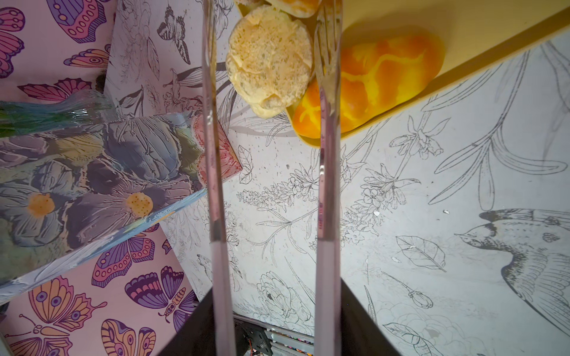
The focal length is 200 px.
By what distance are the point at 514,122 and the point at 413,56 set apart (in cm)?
8.5

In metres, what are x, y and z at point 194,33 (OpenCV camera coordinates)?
(-0.127, -0.197, 0.299)

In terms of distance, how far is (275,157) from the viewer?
285 mm

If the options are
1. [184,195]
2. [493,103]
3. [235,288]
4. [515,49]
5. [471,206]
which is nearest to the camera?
[515,49]

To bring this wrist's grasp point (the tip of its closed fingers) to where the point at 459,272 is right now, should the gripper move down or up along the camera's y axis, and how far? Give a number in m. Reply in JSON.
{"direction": "down", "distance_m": 0.037}

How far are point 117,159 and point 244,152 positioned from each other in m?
0.16

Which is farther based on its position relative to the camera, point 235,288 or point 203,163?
point 235,288

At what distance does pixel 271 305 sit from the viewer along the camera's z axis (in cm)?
42.7

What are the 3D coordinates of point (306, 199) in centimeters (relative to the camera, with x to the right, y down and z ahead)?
(3.7, 3.2, 27.6)

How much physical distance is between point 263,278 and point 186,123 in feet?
1.01

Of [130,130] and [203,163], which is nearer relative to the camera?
[130,130]

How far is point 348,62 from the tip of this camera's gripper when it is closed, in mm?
158

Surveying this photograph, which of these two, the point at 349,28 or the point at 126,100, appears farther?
the point at 126,100

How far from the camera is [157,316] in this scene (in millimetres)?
684

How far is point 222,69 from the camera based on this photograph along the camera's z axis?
0.953ft

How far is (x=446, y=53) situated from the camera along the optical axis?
0.15 metres

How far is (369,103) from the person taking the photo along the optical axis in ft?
0.53

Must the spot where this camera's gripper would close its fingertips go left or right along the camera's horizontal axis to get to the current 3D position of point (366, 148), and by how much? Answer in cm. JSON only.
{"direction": "right", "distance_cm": 8.9}

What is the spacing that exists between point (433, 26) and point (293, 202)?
222 mm

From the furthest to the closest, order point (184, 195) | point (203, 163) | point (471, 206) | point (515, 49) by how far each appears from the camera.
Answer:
point (203, 163) → point (184, 195) → point (471, 206) → point (515, 49)

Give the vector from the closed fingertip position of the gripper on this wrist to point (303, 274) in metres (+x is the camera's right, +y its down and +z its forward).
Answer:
(0.038, 0.104, 0.236)

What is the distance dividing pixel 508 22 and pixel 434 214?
0.460 feet

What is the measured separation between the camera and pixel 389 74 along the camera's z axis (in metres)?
0.15

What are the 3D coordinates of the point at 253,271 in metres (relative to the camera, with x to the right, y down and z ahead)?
(-0.057, 0.192, 0.425)

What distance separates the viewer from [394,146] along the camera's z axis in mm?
191

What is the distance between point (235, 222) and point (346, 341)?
1.151ft

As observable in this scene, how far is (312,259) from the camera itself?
0.31 metres
